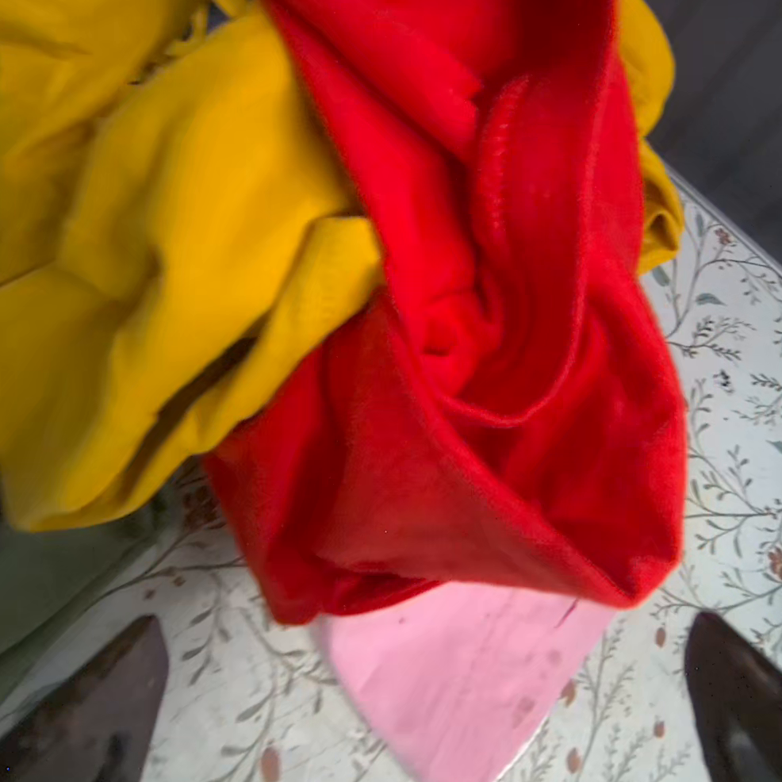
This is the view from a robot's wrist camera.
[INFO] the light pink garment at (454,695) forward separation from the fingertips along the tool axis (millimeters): 74
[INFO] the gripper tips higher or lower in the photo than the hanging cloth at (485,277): lower
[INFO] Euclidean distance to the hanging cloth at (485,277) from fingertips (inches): 3
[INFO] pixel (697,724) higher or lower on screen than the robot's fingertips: lower
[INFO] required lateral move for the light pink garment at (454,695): right
